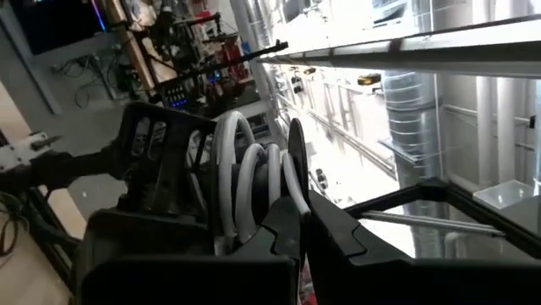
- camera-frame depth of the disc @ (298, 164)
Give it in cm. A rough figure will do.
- 11 cm.
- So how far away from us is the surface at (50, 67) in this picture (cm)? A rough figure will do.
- 212 cm.
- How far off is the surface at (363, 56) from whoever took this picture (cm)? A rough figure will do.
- 210 cm.
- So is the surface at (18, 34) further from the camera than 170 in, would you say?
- No.
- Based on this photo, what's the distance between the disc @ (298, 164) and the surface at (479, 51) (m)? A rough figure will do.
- 1.36 m.
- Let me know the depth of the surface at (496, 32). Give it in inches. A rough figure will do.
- 41 in.
